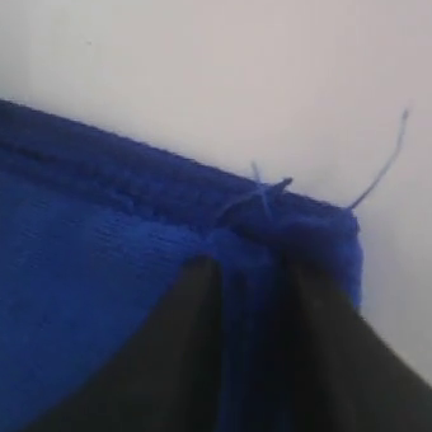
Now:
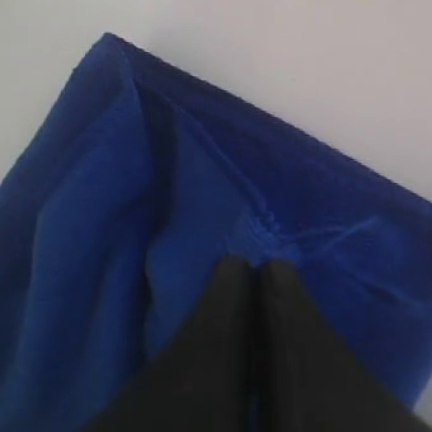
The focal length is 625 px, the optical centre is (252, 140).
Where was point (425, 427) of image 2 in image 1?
on the gripper
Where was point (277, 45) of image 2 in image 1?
[47, 0]
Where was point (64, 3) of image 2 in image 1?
out of view
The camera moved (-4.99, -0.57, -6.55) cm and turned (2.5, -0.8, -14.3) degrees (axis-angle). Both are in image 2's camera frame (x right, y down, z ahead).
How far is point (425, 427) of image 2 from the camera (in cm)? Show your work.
In image 1: it moves with the camera, so can't triangulate
Estimated depth ≈ 6.9 cm
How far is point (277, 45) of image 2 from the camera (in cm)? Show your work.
In image 1: (47, 0)
Lens distortion: small
Without the rotation = (47, 0) rotated by (-2.5, 0.8, 14.3) degrees = (96, -16)
Shift in x = 96 - 277 = -181 px
Pixels from centre = 96 - 252 = -156 px
Depth = (focal length * move right - pixels from centre * move ahead) / shift = (625 * (-4.99) - (-156) * (-6.55)) / (-181) = (-3118.75 - 1021.8) / (-181) = -4140.55 / (-181) = 22.9 cm
